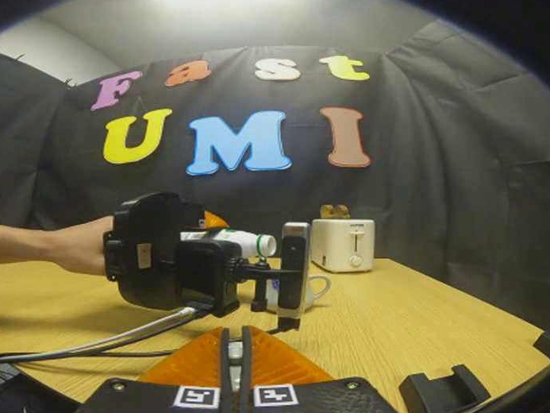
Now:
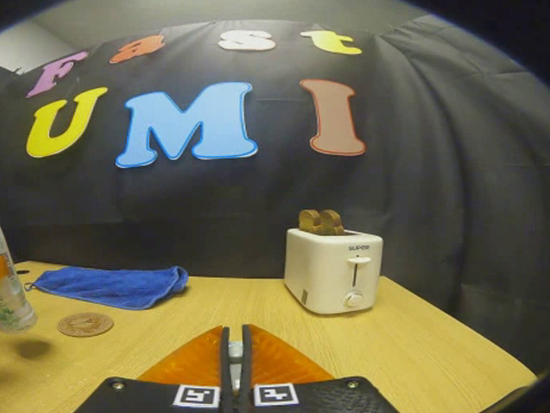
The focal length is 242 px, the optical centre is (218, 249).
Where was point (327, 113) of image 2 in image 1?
[341, 134]
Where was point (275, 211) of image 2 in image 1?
[304, 208]
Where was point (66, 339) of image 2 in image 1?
hidden
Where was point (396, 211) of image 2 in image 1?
[395, 208]
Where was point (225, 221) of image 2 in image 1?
[269, 215]
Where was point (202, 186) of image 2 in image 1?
[252, 189]
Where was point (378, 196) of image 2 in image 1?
[381, 197]
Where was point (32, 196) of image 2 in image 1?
[106, 193]
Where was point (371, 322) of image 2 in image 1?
[370, 275]
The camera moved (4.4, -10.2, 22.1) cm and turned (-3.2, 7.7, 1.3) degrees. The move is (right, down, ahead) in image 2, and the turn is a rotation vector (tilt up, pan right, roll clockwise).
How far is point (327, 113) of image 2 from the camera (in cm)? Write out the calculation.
Same point in image 1: (341, 134)
Lens distortion: too large to triangulate
Depth: about 49.5 cm
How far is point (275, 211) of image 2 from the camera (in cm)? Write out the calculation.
Same point in image 1: (304, 208)
Lens distortion: too large to triangulate
Depth: about 56.9 cm
